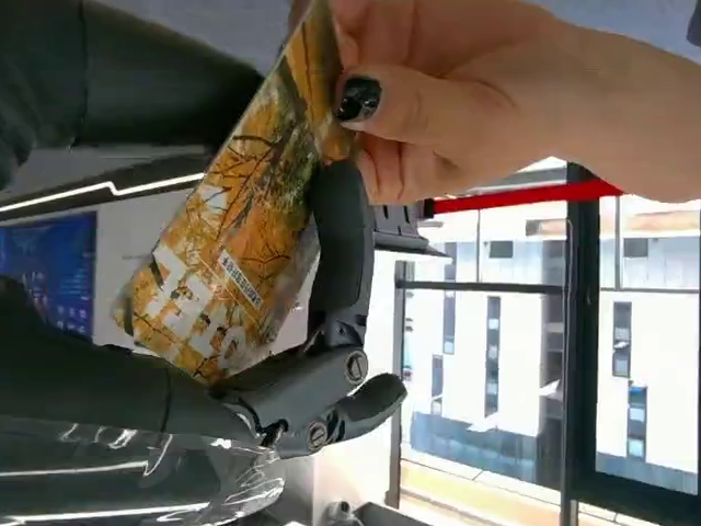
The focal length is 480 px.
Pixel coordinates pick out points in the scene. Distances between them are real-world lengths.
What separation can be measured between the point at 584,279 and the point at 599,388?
703mm

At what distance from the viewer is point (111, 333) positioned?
4458 millimetres

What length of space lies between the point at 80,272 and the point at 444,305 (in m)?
3.755

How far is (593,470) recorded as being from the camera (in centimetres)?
291.4

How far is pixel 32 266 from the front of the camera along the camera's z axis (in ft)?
18.025

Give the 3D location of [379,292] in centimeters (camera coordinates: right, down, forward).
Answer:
(21.0, 21.8, 358.0)

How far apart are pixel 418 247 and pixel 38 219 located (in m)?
5.813

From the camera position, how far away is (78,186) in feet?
16.577

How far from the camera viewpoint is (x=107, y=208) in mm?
4633

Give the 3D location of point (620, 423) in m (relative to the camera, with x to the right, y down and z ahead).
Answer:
(1.658, 0.992, 3.012)

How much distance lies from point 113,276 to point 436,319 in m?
3.070

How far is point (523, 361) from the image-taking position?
3475 mm

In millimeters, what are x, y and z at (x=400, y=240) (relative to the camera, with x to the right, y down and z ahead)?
(126, -58, 1241)

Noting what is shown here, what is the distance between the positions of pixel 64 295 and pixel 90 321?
659 mm

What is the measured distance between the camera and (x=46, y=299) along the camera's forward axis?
522.5 cm

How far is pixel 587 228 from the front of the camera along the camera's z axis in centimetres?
305.3

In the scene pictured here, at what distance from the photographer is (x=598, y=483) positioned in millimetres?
2883
